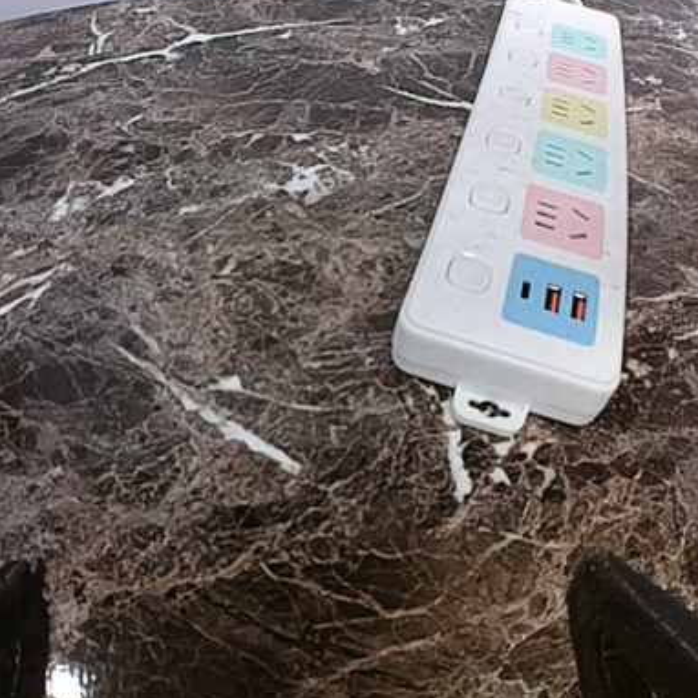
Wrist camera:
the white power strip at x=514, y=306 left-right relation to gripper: Right
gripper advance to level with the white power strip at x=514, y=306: 0.121m
